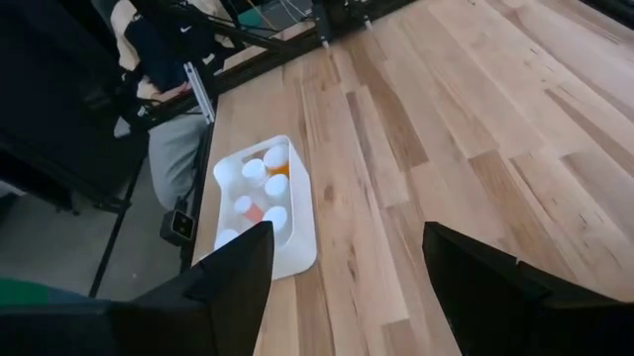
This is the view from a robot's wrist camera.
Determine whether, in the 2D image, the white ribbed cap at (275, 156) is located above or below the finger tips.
Above
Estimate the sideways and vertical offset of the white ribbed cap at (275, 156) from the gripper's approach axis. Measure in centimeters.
8.0 cm to the left, 8.2 cm down
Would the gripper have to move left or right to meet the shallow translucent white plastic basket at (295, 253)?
Left
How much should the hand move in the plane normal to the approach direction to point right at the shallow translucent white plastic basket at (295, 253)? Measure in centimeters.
4.3 cm to the left, 16.4 cm down
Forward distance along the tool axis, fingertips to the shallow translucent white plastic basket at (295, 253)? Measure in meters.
Around 0.235 m
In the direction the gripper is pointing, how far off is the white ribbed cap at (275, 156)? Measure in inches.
Around 14.4 in
